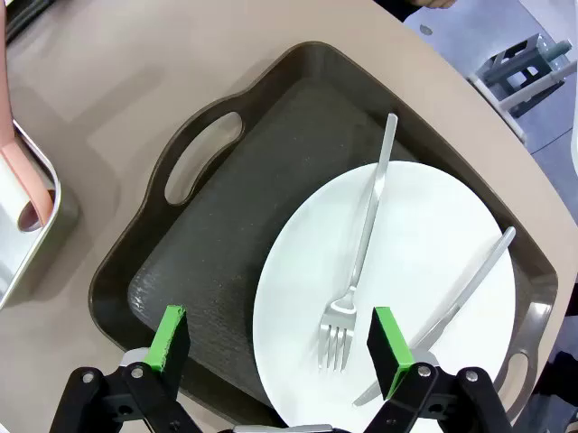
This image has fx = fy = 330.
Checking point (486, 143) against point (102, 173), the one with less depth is point (102, 173).
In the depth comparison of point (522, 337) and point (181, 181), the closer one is point (181, 181).
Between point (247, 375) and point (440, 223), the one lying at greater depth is point (440, 223).
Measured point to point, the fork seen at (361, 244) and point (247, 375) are 136 millimetres apart.
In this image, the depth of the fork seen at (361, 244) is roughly 255 millimetres.
